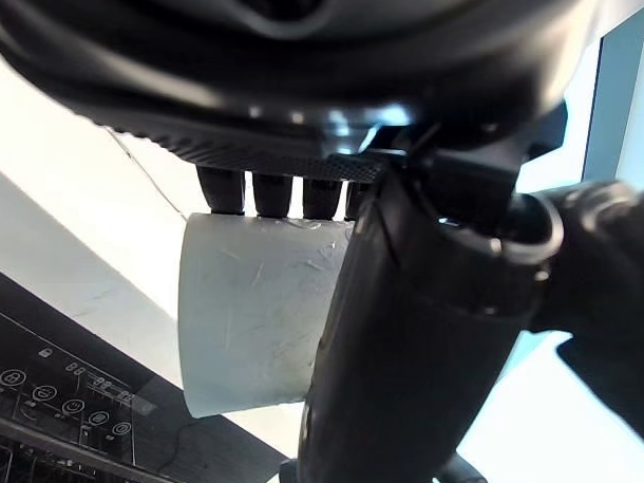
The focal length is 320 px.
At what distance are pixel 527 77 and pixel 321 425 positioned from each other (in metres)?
0.076

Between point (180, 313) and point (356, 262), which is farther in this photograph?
point (180, 313)

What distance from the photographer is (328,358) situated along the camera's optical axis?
0.225ft

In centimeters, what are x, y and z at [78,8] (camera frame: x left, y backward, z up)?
(3.0, -4.1, 2.9)

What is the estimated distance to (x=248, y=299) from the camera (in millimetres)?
102

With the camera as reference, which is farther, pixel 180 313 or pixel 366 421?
pixel 180 313

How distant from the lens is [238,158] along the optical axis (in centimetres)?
7.0

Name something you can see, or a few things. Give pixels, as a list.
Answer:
- cup (254, 309)

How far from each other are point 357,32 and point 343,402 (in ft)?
0.211

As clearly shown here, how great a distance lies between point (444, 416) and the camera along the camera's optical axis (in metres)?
0.060

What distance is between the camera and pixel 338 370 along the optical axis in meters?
0.065

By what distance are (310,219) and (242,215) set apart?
26 millimetres

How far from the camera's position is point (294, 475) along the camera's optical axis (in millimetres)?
186

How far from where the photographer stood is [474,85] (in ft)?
0.155

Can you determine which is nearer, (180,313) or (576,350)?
(576,350)

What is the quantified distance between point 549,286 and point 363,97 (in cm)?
4.9

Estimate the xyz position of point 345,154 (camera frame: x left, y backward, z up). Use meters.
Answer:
(-0.005, -0.063, 0.017)

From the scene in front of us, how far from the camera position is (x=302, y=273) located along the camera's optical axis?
0.104m
